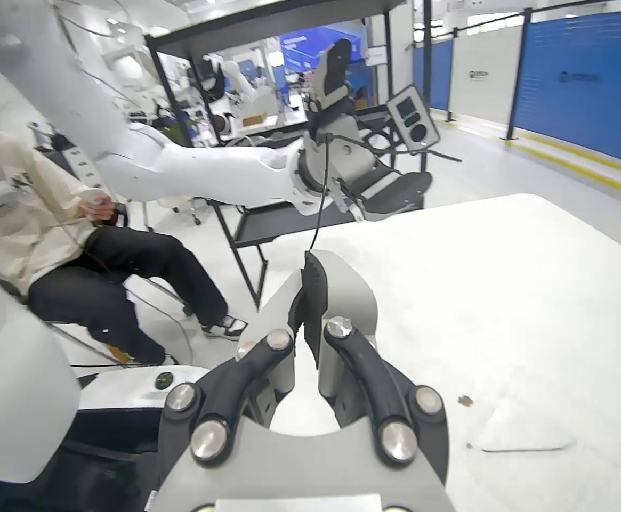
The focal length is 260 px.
Is the spot at pixel (448, 170) further back in the scene than the bag seen at (524, 430)? Yes.
Can you tell how far the spot at pixel (249, 365) is from the camera, in m? Reply in plain English. I'd say 0.07 meters.
Ranking the spot at pixel (493, 2) and the spot at pixel (574, 5) by distance from the camera, which comes out farther? Reply in plain English. The spot at pixel (493, 2) is farther.
If I'm looking through this camera, how far away is the spot at pixel (452, 5), in m? Reply in plain English. About 2.83 meters.
Which would the camera see as farther away: the spot at pixel (448, 23) or the spot at pixel (506, 37)? Reply in plain English. It's the spot at pixel (448, 23).
Any idea how far the spot at pixel (506, 37) is from the bag seen at (524, 430), in m? Reply in plain English. Looks like 2.41 meters.
How distant is the spot at pixel (448, 170) from the spot at pixel (493, 2), in m? Reply in plain English. approx 3.03 meters
What's the straight distance from the spot at pixel (448, 23) over to the spot at pixel (574, 5), in m? Reply in plain English. About 2.36 meters, straight-line.
